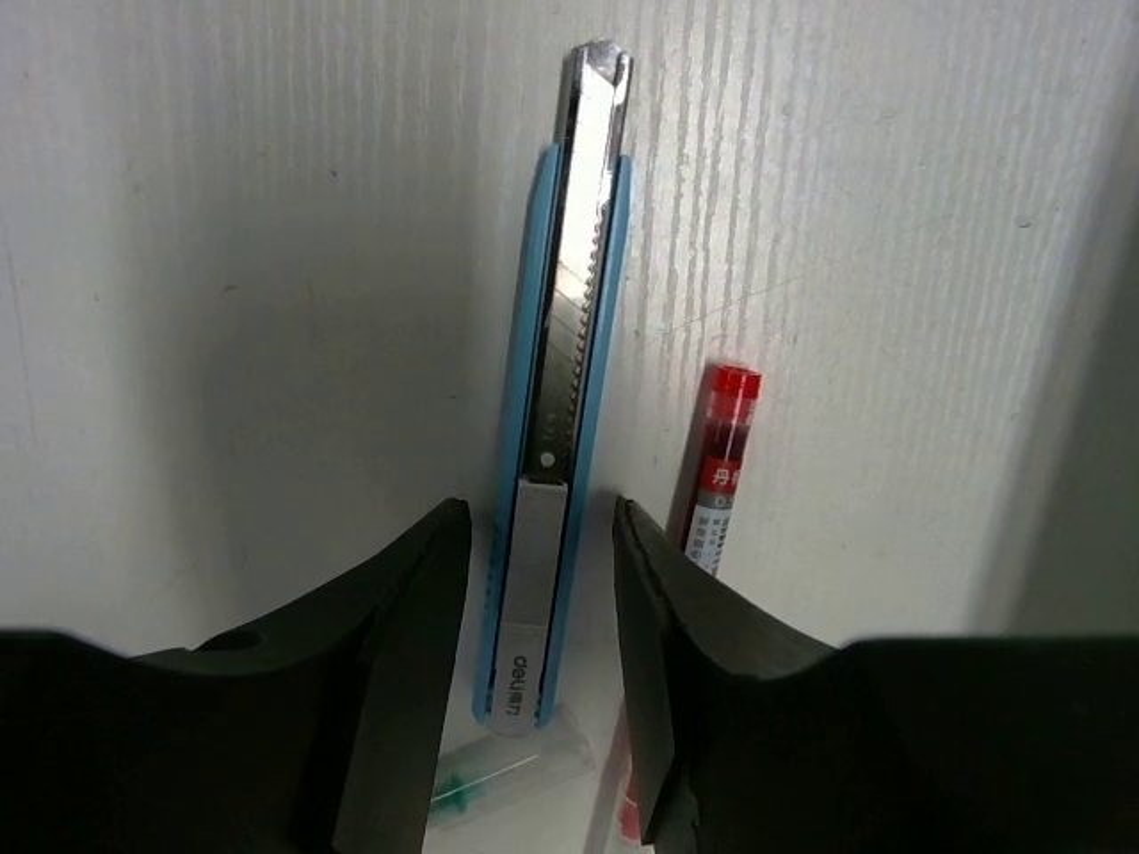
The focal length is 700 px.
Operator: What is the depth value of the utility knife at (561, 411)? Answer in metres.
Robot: 0.140 metres.
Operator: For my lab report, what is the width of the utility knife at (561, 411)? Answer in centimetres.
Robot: 1.9 centimetres.
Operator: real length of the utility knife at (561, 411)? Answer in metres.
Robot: 0.146 metres.
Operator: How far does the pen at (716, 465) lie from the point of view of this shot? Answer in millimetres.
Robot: 142 millimetres.
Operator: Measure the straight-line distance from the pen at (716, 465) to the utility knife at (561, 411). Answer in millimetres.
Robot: 33 millimetres.
